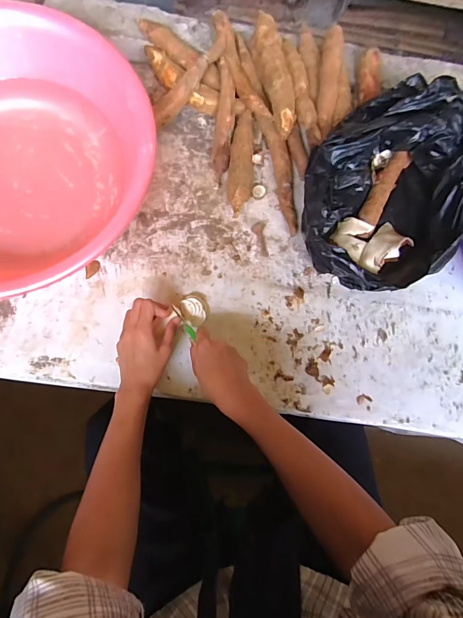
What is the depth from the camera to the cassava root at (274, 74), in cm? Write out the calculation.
Opposite edges: (259, 12), (290, 134)
True size across the line of sight: about 19.3 cm
Apparent size = sqrt((290 - 259)^2 + (134 - 12)^2) = 126 px
Focal length: about 360 px
Distance = focal length * true size / apparent size = 360 * 19.3 / 126 = 55.1 cm
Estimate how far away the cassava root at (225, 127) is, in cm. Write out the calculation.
Opposite edges: (226, 62), (218, 184)
True size across the line of sight: about 19.0 cm
Apparent size = sqrt((226 - 218)^2 + (184 - 62)^2) = 122 px
Distance = focal length * true size / apparent size = 360 * 19.0 / 122 = 56.1 cm
